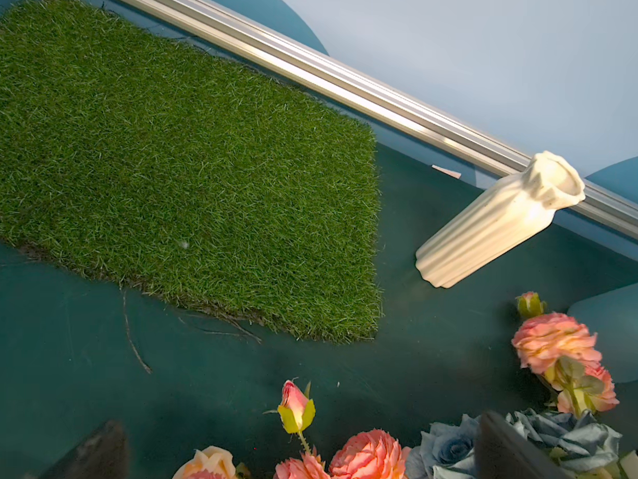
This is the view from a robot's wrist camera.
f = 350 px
[request] Would a coin placed midway between the white ribbed vase and the pink bud be on the right of the pink bud in the photo?
[reply] yes
[request] Would a sideways shift to the camera's left take the gripper toward or away from the white ribbed vase?
[reply] away from
